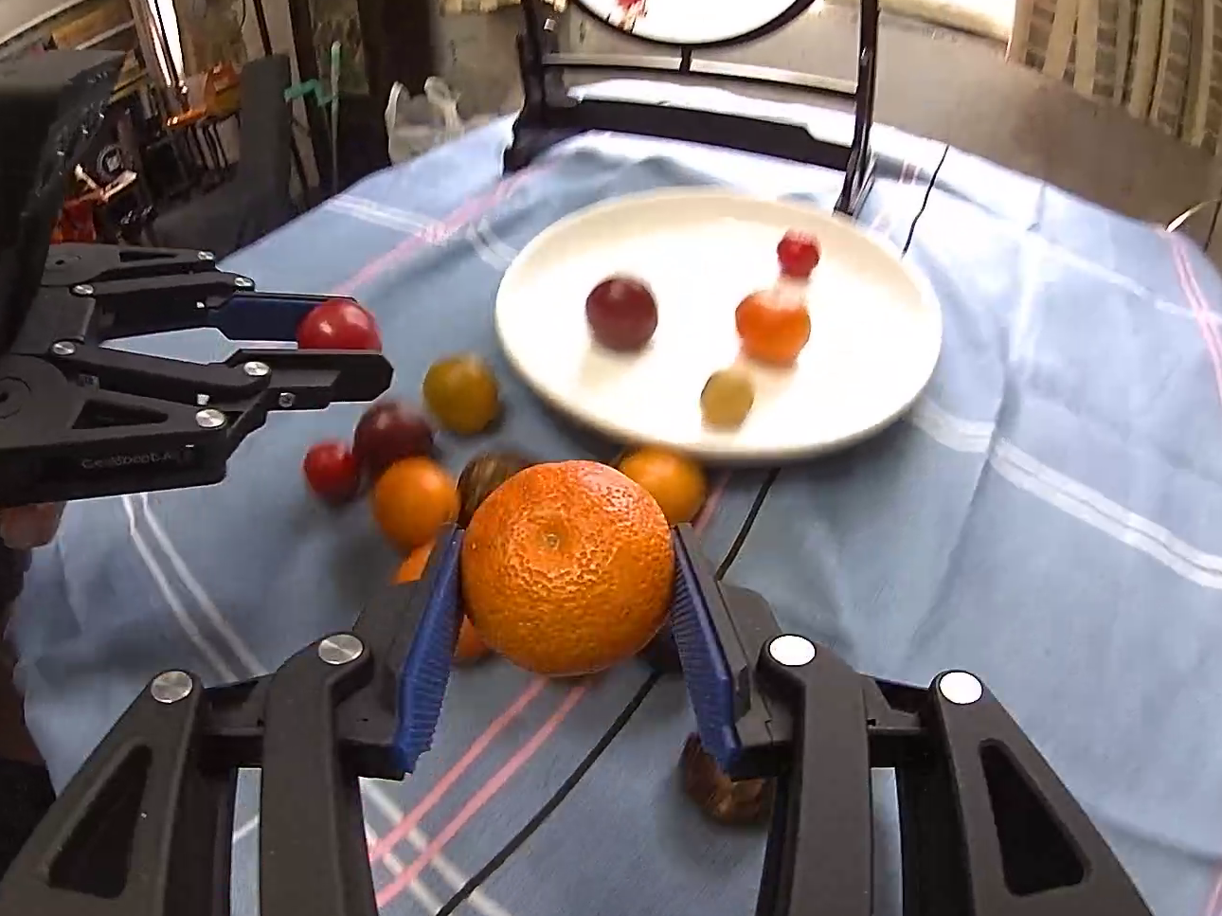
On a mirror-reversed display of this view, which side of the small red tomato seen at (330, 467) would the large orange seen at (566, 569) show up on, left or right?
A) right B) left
B
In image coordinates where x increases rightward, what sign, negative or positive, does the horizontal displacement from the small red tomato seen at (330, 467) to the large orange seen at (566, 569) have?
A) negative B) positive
B
